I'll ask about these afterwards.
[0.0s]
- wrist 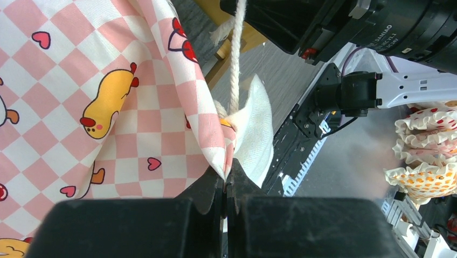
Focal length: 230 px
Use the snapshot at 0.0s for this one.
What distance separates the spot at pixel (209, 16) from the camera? approx. 33.8 cm
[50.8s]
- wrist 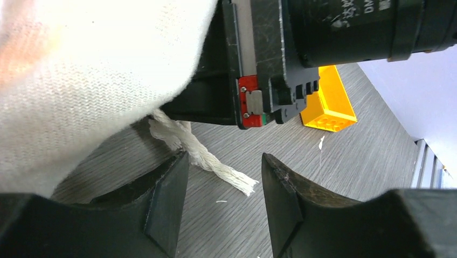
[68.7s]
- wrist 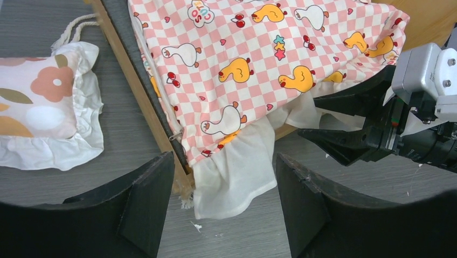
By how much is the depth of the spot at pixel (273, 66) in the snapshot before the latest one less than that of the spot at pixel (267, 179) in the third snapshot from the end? 41.4 cm
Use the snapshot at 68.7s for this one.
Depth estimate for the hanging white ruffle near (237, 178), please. approx. 27.5 cm
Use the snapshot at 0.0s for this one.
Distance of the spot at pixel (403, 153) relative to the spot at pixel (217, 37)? approx. 71.7 cm
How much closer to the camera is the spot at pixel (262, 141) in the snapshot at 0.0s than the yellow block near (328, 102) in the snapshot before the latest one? 15.4 cm
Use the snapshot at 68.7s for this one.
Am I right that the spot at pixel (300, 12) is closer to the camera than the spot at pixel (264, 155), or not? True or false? false
